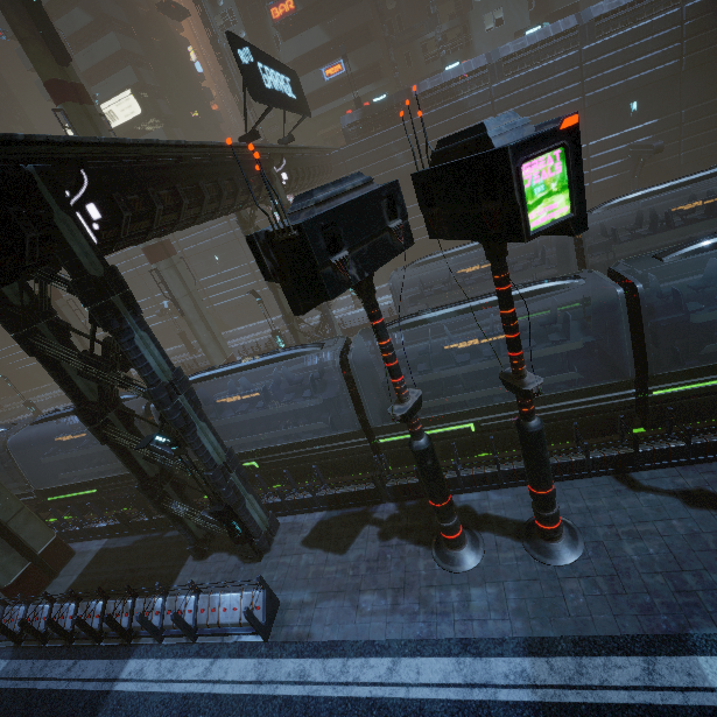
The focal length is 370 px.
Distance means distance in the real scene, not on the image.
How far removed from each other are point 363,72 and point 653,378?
127ft

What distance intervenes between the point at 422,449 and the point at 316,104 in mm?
40590

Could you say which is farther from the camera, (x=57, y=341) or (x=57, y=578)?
(x=57, y=578)

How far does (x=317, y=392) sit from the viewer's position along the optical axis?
14.3m

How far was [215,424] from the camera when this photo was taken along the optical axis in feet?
46.7

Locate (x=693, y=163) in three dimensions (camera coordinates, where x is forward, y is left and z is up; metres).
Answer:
(27.29, -24.95, 14.53)

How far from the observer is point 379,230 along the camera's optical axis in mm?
6536

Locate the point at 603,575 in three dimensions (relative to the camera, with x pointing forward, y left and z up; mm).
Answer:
(8478, -5581, -4937)

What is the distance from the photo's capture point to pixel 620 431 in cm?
1074

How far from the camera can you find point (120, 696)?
1002 cm

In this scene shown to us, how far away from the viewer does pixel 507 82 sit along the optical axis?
26528 mm

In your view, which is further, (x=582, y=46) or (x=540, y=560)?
(x=582, y=46)

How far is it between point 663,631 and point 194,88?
218ft

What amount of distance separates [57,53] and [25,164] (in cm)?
1922

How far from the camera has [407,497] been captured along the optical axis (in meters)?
12.2

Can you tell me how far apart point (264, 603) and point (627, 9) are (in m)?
38.5

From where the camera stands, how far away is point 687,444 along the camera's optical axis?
9.68m

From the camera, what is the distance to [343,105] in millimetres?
38571

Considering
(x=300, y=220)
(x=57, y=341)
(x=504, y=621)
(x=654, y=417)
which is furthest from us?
(x=654, y=417)

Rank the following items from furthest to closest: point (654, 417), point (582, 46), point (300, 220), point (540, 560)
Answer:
point (582, 46) → point (654, 417) → point (540, 560) → point (300, 220)

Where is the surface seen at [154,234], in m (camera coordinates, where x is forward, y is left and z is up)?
(11.91, 6.48, 3.93)

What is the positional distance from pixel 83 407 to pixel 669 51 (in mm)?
38481

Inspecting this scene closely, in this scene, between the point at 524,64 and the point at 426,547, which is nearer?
the point at 426,547
